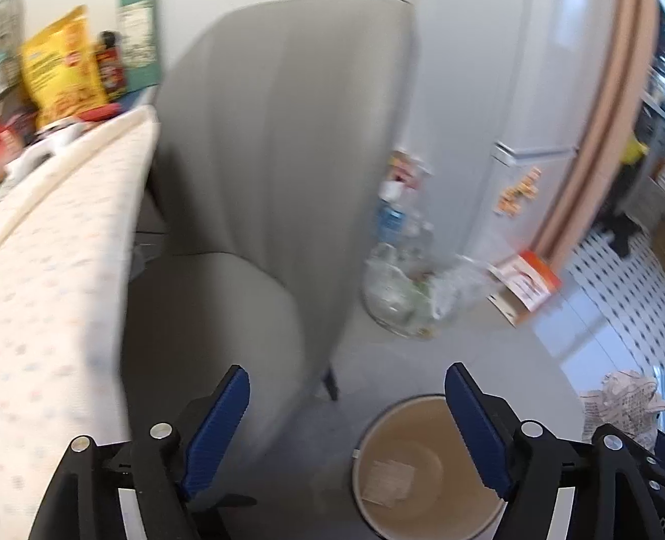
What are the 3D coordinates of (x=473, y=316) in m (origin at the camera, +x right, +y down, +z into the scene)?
(0.495, 0.160, 1.004)

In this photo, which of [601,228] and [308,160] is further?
[601,228]

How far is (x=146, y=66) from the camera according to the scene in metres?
0.56

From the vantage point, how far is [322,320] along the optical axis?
0.37 metres

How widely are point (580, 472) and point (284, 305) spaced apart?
0.48 metres

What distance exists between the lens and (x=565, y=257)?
95.6 centimetres

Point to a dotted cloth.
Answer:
(34, 292)

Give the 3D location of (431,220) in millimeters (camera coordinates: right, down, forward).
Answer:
(340, -172, 1020)

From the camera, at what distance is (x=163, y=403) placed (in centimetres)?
38.7

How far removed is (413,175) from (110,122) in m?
0.88

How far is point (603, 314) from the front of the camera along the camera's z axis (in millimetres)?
987

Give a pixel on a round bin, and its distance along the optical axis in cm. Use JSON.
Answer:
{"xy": [467, 524], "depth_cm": 31.3}

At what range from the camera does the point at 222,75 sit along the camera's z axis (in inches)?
16.00

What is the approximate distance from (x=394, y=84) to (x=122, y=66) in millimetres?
751

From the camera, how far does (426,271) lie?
0.96m

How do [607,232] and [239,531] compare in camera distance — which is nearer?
[239,531]

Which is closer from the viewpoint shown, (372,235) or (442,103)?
(372,235)

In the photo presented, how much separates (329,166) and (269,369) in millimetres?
297

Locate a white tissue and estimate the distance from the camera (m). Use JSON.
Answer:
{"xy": [389, 484], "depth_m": 0.514}

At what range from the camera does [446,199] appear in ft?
3.00
